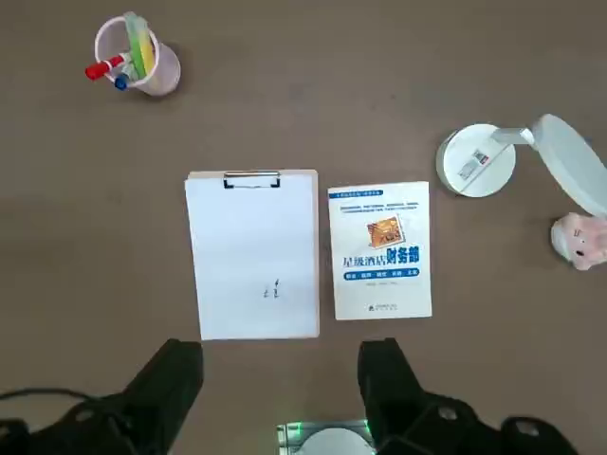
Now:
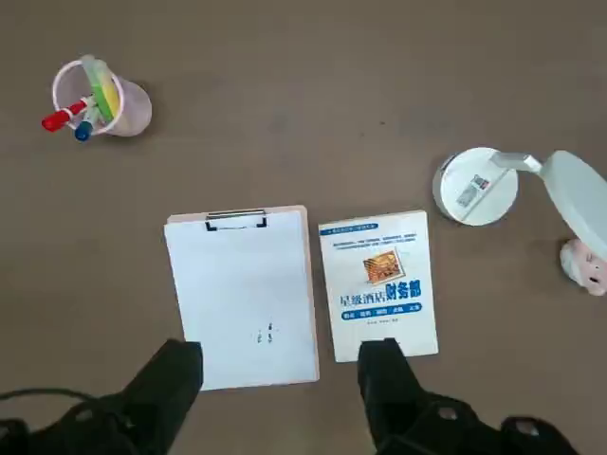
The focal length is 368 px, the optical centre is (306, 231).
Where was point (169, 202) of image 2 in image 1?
[190, 159]
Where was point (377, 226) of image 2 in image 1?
[382, 192]
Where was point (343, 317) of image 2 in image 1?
[345, 277]
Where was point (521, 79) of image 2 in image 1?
[524, 63]
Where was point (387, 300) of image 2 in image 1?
[387, 264]
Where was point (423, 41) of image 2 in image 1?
[436, 22]
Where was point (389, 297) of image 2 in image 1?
[389, 261]
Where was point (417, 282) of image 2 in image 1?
[416, 248]
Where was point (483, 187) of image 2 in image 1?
[483, 162]
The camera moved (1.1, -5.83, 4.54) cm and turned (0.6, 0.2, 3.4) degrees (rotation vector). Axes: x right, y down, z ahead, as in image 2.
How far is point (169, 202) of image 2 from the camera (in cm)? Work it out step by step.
Match in image 1: (190, 159)
Lens distortion: small
Corrected for the turn = (190, 159) rotated by (-0.6, -0.2, -3.4) degrees = (185, 170)
Disparity in y = 170 − 202 = -32 px
Pixels from centre = 170 − 231 = -61 px
Depth = (focal length × move down − pixels from centre × move ahead) ÷ disparity = (368 × (-5.83) − (-61) × 4.54) ÷ (-32) = (-2145.44 − (-276.94)) ÷ (-32) = -1868.5 ÷ (-32) = 58.4 cm
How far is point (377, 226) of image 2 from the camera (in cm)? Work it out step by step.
Match in image 1: (382, 192)
Lens distortion: small
Corrected for the turn = (382, 192) rotated by (-0.6, -0.2, -3.4) degrees = (378, 192)
Disparity in y = 192 − 226 = -34 px
Pixels from centre = 192 − 231 = -39 px
Depth = (focal length × move down − pixels from centre × move ahead) ÷ disparity = (368 × (-5.83) − (-39) × 4.54) ÷ (-34) = (-2145.44 − (-177.06)) ÷ (-34) = -1968.38 ÷ (-34) = 57.9 cm
